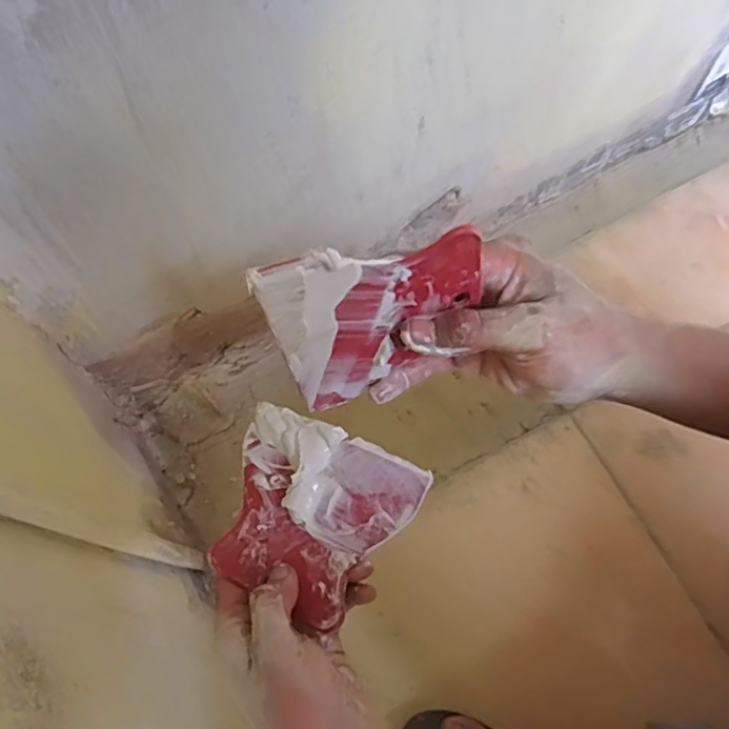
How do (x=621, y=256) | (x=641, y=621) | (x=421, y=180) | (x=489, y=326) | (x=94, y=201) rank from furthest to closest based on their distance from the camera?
1. (x=621, y=256)
2. (x=641, y=621)
3. (x=421, y=180)
4. (x=94, y=201)
5. (x=489, y=326)

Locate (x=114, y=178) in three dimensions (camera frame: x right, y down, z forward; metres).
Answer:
(-0.148, -0.108, 0.353)

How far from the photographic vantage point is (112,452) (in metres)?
0.473

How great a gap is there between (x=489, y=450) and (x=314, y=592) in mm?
352

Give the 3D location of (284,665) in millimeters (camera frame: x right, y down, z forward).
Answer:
(-42, 157, 302)

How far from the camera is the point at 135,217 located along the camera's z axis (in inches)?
15.19

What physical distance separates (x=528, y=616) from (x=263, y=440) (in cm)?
38.6

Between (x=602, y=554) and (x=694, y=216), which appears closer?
(x=602, y=554)

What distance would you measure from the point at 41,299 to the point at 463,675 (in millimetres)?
518

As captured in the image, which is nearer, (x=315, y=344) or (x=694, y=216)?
(x=315, y=344)

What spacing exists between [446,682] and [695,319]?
483mm

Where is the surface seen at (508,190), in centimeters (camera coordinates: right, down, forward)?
(15.1, -18.2, 67.4)

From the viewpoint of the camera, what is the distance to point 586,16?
0.481 metres

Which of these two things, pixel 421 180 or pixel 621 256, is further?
pixel 621 256

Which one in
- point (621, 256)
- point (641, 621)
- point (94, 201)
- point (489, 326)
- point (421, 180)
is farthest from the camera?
point (621, 256)

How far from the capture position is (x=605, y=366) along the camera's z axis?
324 mm

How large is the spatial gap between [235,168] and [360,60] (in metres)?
0.102

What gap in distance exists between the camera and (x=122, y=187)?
0.363 m

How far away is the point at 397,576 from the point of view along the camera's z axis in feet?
2.027

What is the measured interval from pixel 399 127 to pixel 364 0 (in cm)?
12.0

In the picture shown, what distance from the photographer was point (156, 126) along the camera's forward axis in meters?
0.338

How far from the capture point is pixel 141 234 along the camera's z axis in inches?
15.82

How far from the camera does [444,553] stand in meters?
0.629
